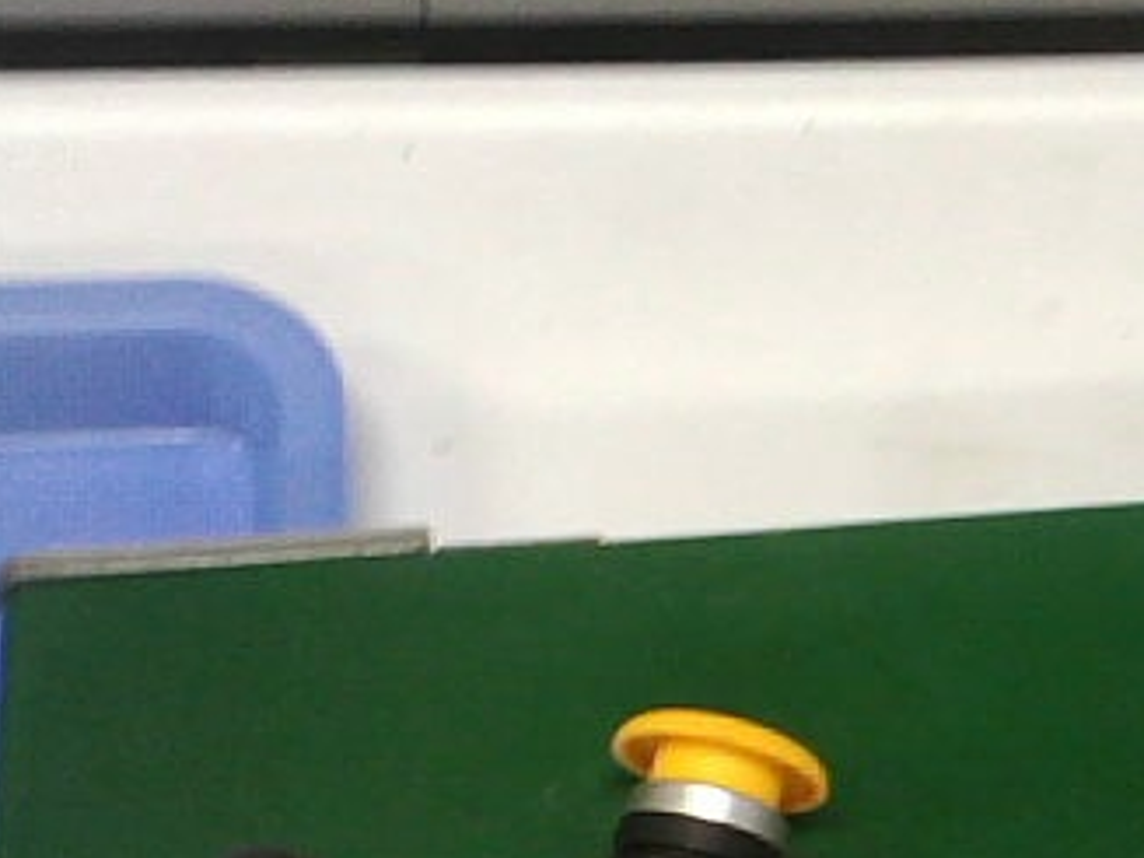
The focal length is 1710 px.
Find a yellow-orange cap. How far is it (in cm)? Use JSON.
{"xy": [673, 744], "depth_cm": 30.0}
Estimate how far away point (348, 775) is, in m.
0.307
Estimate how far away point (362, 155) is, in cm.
44.8
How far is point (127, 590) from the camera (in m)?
0.315
